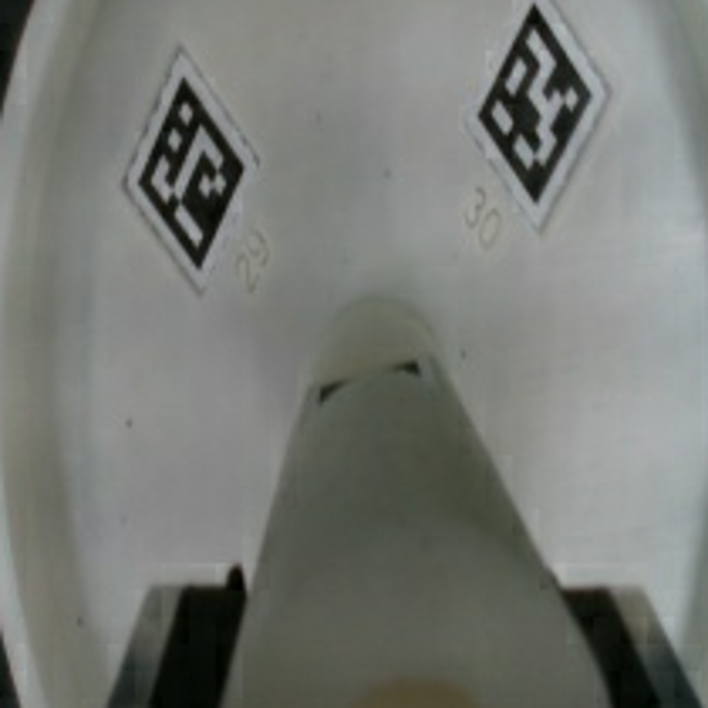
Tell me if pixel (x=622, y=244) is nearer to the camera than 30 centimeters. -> yes
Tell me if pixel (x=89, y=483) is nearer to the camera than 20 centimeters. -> yes
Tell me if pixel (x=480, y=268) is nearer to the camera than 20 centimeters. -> yes
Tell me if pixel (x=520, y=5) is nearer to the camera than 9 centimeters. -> no
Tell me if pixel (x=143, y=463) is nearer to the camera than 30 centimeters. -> yes
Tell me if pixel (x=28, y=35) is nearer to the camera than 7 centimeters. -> no
